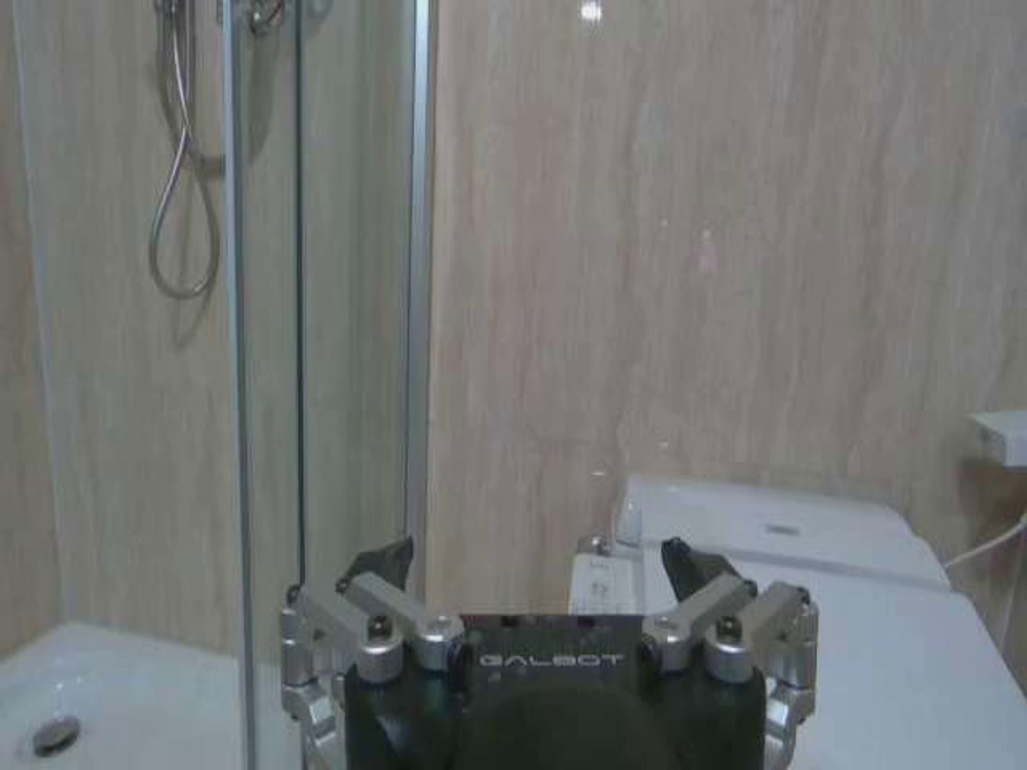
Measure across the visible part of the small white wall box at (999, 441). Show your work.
Physical size ≈ 7.5 cm
Edges: (999, 413), (999, 462)
Size in the image = 462 - 413 = 49 px
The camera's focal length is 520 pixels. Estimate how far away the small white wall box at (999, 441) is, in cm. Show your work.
Depth = focal length × physical size / size in the image = 520 × 7.5 / 49 = 79.6 cm
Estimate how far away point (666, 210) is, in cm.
88.4
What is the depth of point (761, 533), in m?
0.668
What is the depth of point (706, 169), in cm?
86.7
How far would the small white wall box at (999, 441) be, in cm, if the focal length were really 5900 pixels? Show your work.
Depth = focal length × physical size / size in the image = 5900 × 7.5 / 49 = 903.1 cm
